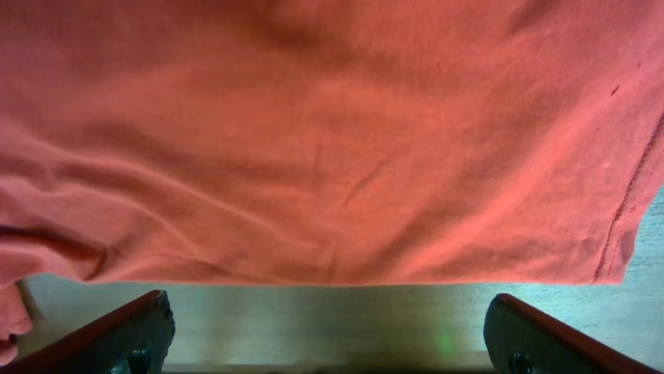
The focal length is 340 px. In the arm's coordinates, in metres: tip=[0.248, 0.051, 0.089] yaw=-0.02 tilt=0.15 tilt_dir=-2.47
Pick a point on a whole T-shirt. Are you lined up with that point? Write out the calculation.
Whole T-shirt: at (307, 141)
Spot straight below the gripper: (351, 158)
Error right in the picture: about -0.024 m
Error up in the picture: about 0.009 m
Picture right, in the arm's axes = (cos(yaw), sin(yaw)) = (cos(-0.02), sin(-0.02)) = (1.000, -0.020)
Picture up, in the arm's axes = (-sin(yaw), cos(yaw)) = (0.020, 1.000)
Move = error right * picture right + error up * picture up = -0.024 * (1.000, -0.020) + 0.009 * (0.020, 1.000) = (-0.024, 0.009) m
Target = tip + move = (0.248, 0.051) + (-0.024, 0.009) = (0.224, 0.060) m
Distance to move = sqrt((-0.024)^2 + 0.009^2) = 0.026 m
Lined up (within 0.02 m)? 0.026 >= 0.02, so no
